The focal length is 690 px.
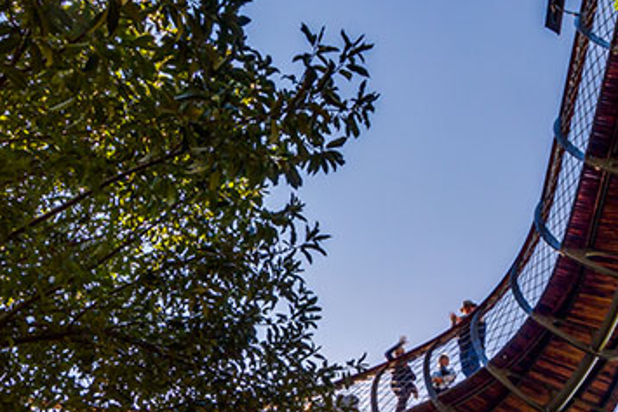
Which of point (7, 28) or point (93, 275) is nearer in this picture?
point (7, 28)

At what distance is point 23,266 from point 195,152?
1.30 m

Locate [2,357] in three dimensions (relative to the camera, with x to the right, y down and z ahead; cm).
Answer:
(-138, 74, 350)

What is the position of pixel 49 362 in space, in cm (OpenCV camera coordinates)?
(-133, 86, 392)

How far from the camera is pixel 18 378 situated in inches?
150

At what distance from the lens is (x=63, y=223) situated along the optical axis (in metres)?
4.25

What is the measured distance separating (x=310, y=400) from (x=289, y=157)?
166 cm

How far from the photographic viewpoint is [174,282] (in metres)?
4.15

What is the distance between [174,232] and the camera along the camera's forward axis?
5.01 metres

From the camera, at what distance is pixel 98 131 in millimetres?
3905

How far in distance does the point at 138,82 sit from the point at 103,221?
1.48 m

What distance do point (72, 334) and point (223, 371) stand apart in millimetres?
789

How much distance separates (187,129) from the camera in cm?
299

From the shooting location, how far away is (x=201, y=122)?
3.05 metres

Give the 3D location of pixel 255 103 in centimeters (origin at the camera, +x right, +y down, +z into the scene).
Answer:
(-21, -45, 342)

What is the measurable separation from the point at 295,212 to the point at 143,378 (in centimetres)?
133

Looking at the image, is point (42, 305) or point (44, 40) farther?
point (42, 305)

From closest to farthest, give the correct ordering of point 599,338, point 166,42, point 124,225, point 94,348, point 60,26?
point 60,26
point 166,42
point 94,348
point 124,225
point 599,338

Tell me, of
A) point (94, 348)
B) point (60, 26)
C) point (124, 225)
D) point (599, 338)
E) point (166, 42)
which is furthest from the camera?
point (599, 338)

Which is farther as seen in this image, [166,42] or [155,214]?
[155,214]

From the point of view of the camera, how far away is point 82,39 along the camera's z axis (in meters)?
2.56

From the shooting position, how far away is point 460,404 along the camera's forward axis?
930cm

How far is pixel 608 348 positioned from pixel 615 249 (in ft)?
4.50
